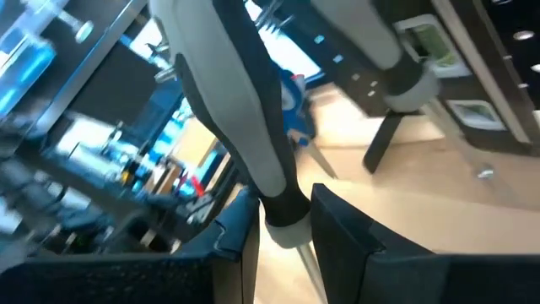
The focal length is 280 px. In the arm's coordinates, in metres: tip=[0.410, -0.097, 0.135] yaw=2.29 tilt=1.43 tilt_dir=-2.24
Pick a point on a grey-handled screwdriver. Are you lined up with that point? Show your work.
Grey-handled screwdriver: pixel (240, 100)
Where the gripper would land if lowered vertically: below the image
Gap right in the image ≈ 0.022 m
Gap up in the image ≈ -0.008 m (measured in the arm's xy plane; from this camera angle, the point appears above the landing spot)
Image right, in the arm's axes = (cos(yaw), sin(yaw)) = (cos(2.29), sin(2.29)) = (-0.659, 0.752)
Image up, in the arm's axes = (-sin(yaw), cos(yaw)) = (-0.752, -0.659)
Move = gap right · image right + gap up · image up = 0.022 · (-0.659, 0.752) + (-0.008) · (-0.752, -0.659) = (-0.008, 0.022) m
Target = tip + move = (0.410, -0.097) + (-0.008, 0.022) = (0.402, -0.075) m
Length of the move = √((-0.008)² + 0.022²) = 0.023 m
Lined up (within 0.02 m)? 0.023 ≥ 0.02, so no
